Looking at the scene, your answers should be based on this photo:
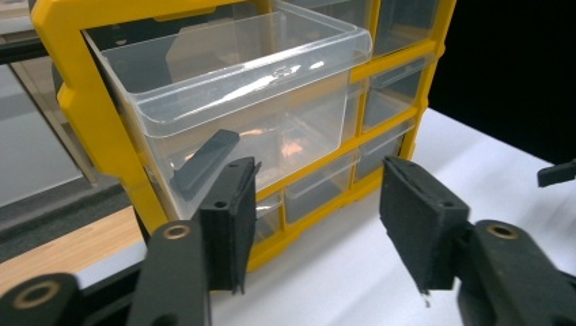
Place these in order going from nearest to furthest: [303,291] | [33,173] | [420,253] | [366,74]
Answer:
[420,253] < [366,74] < [303,291] < [33,173]

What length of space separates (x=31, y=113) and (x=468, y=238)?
1.441 metres

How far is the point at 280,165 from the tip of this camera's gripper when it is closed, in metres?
0.064

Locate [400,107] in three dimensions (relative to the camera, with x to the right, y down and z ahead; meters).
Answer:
(0.152, -0.075, 0.402)

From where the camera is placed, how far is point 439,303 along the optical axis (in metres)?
0.332

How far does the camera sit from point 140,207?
0.724 ft

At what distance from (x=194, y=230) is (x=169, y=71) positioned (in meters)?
0.129

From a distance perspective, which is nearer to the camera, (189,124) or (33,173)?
(189,124)

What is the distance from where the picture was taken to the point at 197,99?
0.106m

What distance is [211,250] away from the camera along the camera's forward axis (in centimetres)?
7.5

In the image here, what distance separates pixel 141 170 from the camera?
0.205m

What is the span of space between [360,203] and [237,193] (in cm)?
38.9

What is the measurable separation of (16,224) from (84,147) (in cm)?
147.6

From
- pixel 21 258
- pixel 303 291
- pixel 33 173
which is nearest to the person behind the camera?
pixel 303 291

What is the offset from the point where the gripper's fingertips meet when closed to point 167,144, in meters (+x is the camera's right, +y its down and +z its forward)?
(-0.060, -0.015, 0.010)

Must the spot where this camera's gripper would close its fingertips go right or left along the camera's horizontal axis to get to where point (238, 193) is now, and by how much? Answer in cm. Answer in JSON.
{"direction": "left", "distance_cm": 2.3}

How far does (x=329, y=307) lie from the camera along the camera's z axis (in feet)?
1.086

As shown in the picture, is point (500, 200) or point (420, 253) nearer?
point (420, 253)

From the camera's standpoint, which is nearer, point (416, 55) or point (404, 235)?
point (404, 235)

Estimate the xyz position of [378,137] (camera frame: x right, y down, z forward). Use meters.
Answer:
(0.120, -0.034, 0.395)

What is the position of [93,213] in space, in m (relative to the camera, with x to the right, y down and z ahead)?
(-0.846, 0.220, 1.266)

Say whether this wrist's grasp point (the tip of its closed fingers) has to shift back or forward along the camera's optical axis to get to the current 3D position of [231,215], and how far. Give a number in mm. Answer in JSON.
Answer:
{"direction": "back", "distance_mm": 41}

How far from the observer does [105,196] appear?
52.69 inches

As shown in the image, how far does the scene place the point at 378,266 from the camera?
368 millimetres

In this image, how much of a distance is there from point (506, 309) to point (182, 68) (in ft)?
0.581

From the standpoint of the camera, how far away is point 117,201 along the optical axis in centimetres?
132.1

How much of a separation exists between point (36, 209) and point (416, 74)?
1551 millimetres
